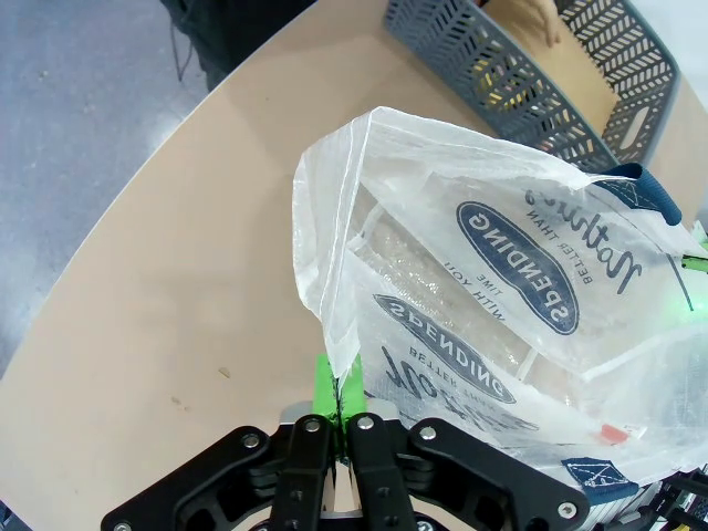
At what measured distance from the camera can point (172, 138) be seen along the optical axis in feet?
1.122

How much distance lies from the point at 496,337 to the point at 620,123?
307 millimetres

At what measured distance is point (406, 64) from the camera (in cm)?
38.0

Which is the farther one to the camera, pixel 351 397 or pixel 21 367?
pixel 21 367

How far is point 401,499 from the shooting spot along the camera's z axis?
0.242 feet

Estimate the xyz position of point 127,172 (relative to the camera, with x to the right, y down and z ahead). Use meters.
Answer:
(-0.735, -0.323, 1.140)

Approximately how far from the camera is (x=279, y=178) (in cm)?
36.2

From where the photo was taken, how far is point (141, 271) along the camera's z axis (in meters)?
0.343

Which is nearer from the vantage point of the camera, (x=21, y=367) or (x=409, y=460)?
(x=409, y=460)

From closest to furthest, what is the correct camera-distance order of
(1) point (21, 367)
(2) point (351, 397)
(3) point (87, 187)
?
(2) point (351, 397)
(1) point (21, 367)
(3) point (87, 187)

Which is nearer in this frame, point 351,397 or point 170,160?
point 351,397

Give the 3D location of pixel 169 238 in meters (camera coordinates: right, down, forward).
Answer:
(-0.171, -0.030, 0.346)

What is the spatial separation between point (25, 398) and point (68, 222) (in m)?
1.045

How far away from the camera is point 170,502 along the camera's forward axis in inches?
2.88

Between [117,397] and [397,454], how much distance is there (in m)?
0.358

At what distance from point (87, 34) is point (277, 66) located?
4.545 feet

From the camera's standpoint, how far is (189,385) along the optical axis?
0.354 meters

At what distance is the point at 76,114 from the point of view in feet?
3.622

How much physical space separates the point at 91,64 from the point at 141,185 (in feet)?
4.160

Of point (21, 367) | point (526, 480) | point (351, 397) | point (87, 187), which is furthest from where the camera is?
point (87, 187)

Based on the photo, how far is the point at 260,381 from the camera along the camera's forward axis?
0.366m

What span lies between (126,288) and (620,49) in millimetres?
628

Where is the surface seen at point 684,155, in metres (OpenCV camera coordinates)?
(0.539, -0.189, 0.475)
